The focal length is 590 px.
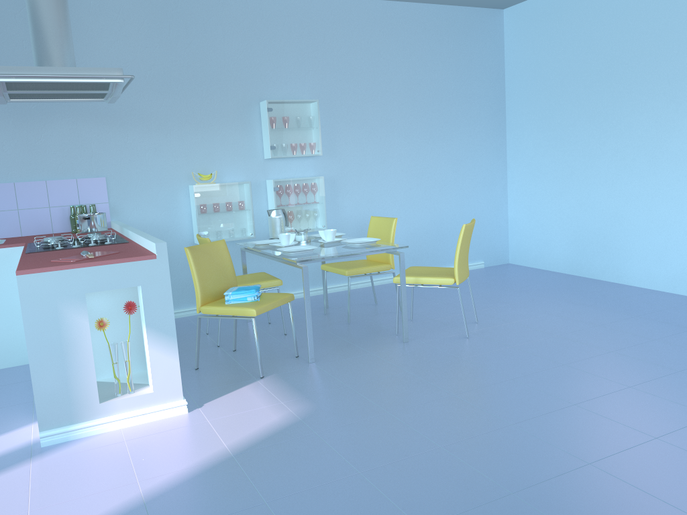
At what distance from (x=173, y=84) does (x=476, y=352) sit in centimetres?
295

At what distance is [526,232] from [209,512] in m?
4.63

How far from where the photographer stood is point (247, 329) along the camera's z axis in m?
4.18

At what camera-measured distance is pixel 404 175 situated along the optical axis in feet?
17.9

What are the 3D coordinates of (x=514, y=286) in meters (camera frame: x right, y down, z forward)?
(1.44, 0.25, 5.01)

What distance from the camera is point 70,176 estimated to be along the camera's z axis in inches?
166

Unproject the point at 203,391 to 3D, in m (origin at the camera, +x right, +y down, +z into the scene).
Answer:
(-0.71, 0.68, 3.02)

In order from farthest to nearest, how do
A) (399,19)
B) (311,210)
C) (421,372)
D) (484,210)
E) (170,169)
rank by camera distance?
1. (484,210)
2. (399,19)
3. (311,210)
4. (170,169)
5. (421,372)

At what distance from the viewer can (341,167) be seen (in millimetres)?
5171

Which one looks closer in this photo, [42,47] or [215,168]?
[42,47]

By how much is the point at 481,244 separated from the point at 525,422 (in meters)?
3.66

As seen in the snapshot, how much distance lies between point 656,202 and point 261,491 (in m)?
3.79

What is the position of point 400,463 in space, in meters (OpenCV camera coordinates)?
(0.21, 0.75, 2.17)

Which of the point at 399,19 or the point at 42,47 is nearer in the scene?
the point at 42,47

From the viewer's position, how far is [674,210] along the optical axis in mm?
4345

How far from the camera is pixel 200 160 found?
4626 millimetres

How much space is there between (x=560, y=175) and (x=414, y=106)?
1.45 metres

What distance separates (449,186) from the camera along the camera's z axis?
5703mm

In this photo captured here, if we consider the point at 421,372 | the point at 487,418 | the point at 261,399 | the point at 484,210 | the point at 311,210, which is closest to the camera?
the point at 487,418

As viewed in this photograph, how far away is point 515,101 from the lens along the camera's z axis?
5.77 metres

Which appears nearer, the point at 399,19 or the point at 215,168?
the point at 215,168

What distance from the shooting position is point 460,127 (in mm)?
5688

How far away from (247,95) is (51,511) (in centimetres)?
348
